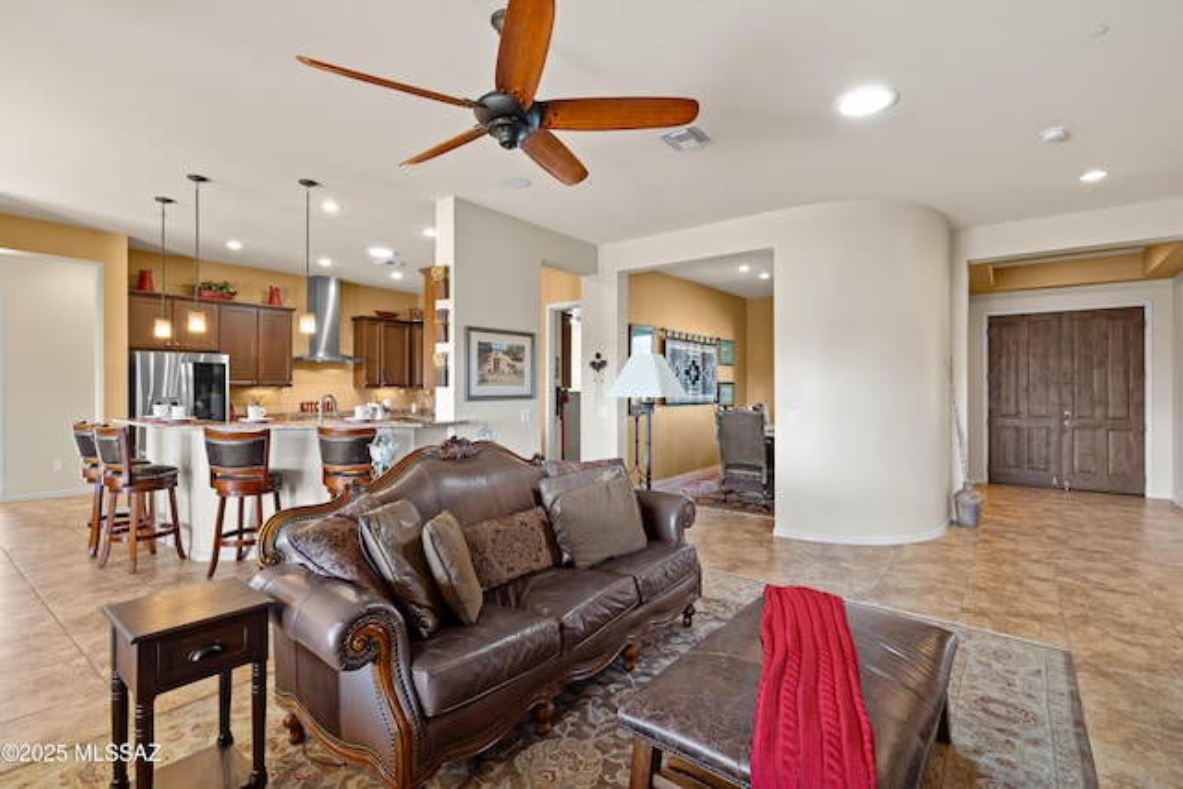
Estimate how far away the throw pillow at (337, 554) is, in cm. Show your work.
Edges: (344, 514), (381, 594)
Physical size ~ 30.8 cm
Size in the image = sqrt((381 - 344)**2 + (594 - 514)**2) = 88 px
Focal length ~ 580 px
Distance = focal length * physical size / size in the image = 580 * 30.8 / 88 = 203.0 cm
